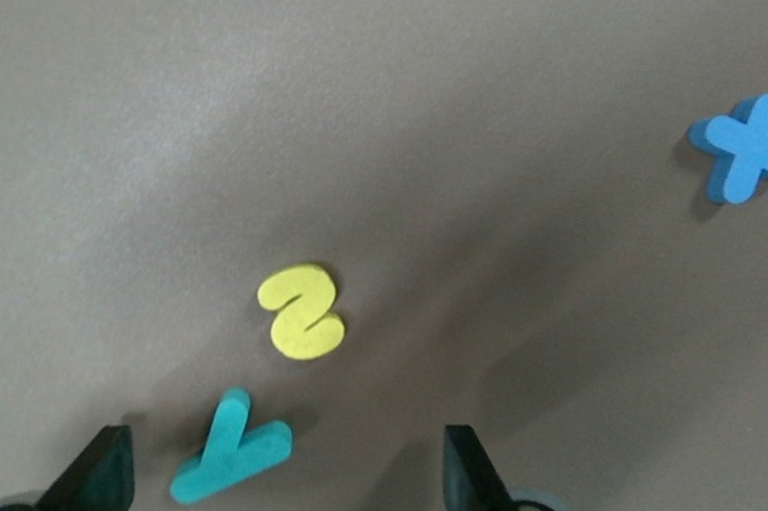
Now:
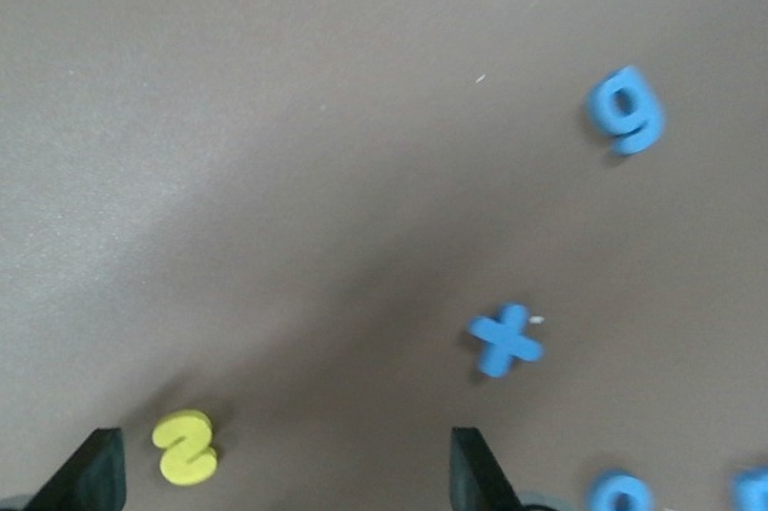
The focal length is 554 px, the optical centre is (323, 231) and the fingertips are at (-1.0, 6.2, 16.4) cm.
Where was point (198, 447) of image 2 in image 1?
[319, 309]
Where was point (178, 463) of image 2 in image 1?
[294, 330]
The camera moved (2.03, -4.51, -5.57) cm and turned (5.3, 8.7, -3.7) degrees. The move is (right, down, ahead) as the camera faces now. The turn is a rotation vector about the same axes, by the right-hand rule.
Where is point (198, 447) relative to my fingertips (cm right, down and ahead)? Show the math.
Same point in image 1: (319, 309)
Lens distortion: small
Without the rotation = (319, 309) rotated by (-5.3, -8.7, 3.7) degrees = (226, 360)
Disparity in y = 360 - 447 = -87 px
Pixels from centre = 360 - 231 = 129 px
Depth = (focal length * move down - pixels from centre * move ahead) / disparity = (554 * (-4.51) - 129 * (-5.57)) / (-87) = (-2498.54 - (-718.53)) / (-87) = -1780.01 / (-87) = 20.5 cm
Right of the camera = (x - centre x) * depth / focal length = (198 - 323) * 20.5 / 554 = -4.6 cm
Down from the camera = (y - centre y) * depth / focal length = (447 - 231) * 20.5 / 554 = 8.0 cm
From the fingertips = (right, down, depth) - fingertips = (-4.6, 8.0, 20.5) - (-1.0, 6.2, 16.4) = (-3.6, 1.8, 4.1) cm
Between the fingers? no
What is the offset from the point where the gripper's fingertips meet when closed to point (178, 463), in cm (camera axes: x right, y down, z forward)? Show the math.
Same point in image 1: (294, 330)
Lens distortion: small
Without the rotation = (294, 330) rotated by (-5.3, -8.7, 3.7) degrees = (198, 382)
Disparity in y = 382 - 463 = -81 px
Pixels from centre = 382 - 231 = 151 px
Depth = (focal length * move down - pixels from centre * move ahead) / disparity = (554 * (-4.51) - 151 * (-5.57)) / (-81) = (-2498.54 - (-841.07)) / (-81) = -1657.47 / (-81) = 20.5 cm
Right of the camera = (x - centre x) * depth / focal length = (178 - 323) * 20.5 / 554 = -5.4 cm
Down from the camera = (y - centre y) * depth / focal length = (463 - 231) * 20.5 / 554 = 8.6 cm
From the fingertips = (right, down, depth) - fingertips = (-5.4, 8.6, 20.5) - (-1.0, 6.2, 16.4) = (-4.4, 2.4, 4.1) cm
Between the fingers? no
